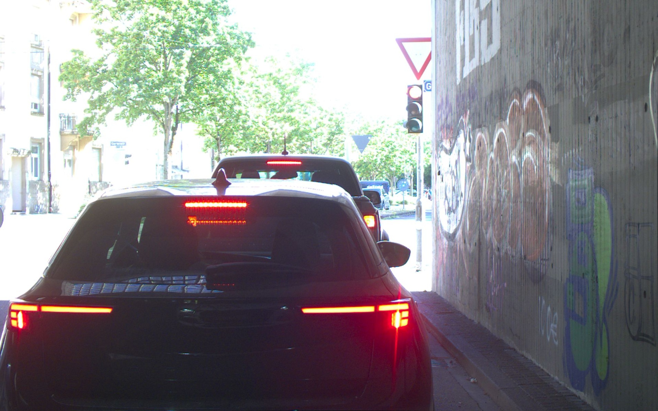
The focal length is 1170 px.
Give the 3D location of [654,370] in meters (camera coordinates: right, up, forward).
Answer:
(1.76, -0.91, 6.34)

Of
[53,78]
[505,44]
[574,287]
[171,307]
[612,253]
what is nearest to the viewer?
[171,307]

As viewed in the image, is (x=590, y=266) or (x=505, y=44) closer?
(x=590, y=266)

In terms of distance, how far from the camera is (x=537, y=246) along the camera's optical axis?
9.45 m

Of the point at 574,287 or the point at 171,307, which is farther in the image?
the point at 574,287

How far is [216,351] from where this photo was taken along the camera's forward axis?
432 centimetres

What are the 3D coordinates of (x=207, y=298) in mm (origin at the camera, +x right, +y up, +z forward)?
(-446, -362, 4401)

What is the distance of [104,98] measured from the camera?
58.7 meters

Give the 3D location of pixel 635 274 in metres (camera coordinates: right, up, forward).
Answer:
(1.74, -0.41, 6.59)

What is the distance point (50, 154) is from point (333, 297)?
57.5m

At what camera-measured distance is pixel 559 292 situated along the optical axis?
28.5ft

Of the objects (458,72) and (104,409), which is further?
(458,72)

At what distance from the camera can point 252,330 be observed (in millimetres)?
4328

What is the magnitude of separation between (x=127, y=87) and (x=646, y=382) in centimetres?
5377

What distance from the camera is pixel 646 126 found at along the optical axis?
21.2ft

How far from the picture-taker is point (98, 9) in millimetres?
63012

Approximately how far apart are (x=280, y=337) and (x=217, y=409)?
1.12 ft

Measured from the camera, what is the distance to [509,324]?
1080 cm

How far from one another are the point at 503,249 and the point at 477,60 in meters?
2.52

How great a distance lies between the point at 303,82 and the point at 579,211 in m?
70.4

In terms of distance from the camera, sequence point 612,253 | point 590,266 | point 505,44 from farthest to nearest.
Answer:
point 505,44 → point 590,266 → point 612,253

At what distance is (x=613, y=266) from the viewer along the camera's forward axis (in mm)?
7158

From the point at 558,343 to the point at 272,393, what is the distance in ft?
15.6
